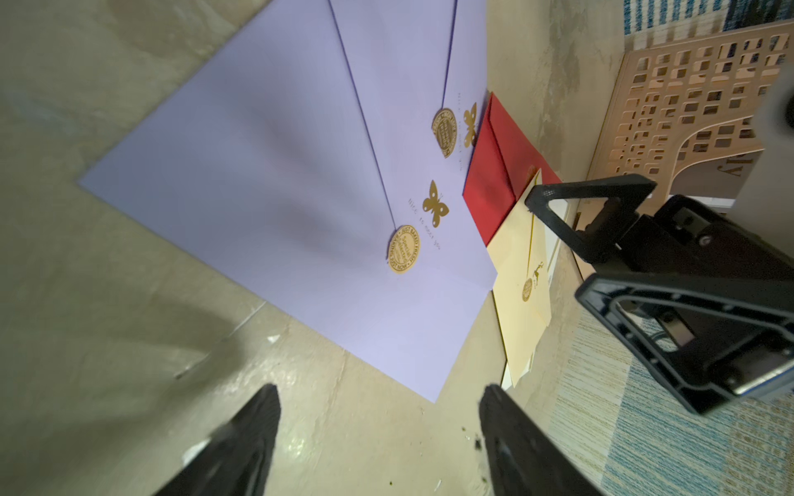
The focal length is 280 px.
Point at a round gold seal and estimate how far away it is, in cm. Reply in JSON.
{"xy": [403, 245], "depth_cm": 15.0}
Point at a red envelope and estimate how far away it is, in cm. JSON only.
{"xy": [505, 160], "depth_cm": 21.5}
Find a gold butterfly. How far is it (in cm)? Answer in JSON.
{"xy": [431, 205], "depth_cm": 16.1}
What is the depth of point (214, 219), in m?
0.087
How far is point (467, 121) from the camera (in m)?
0.171
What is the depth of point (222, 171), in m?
0.086
